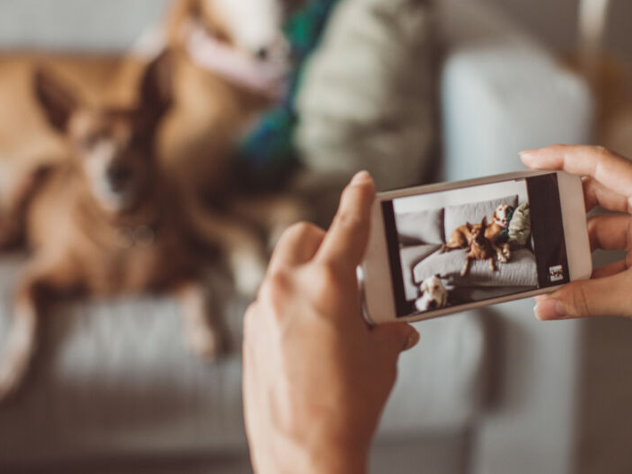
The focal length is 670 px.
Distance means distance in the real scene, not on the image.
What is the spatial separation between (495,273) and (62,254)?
35.0 inches

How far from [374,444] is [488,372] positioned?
0.21 meters

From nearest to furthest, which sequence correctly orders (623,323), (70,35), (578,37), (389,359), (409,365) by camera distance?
(389,359) → (409,365) → (623,323) → (70,35) → (578,37)

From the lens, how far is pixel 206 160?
1.32 metres

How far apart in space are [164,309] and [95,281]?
138 mm

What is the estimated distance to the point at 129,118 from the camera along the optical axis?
1.06 m

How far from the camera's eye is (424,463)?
1090mm

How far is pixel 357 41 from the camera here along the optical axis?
114 centimetres

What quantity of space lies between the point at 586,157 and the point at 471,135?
0.62 metres

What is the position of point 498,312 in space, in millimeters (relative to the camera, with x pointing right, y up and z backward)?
(263, -108, -962)

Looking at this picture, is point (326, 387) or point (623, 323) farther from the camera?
point (623, 323)

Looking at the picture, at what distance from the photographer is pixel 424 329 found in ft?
2.08

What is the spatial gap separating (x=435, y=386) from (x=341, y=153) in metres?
0.41

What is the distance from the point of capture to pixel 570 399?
109 centimetres

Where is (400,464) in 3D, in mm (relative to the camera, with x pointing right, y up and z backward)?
(135, -364, -1066)

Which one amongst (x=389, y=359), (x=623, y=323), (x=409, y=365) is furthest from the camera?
(x=623, y=323)

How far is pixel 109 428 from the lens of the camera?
977mm

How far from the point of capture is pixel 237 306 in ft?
3.48

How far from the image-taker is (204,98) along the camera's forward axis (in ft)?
4.49

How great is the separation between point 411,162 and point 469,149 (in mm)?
105

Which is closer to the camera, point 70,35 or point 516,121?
point 516,121

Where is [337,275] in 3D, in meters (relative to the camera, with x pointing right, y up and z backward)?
(0.01, -0.02, -0.31)

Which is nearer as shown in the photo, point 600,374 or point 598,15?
point 600,374
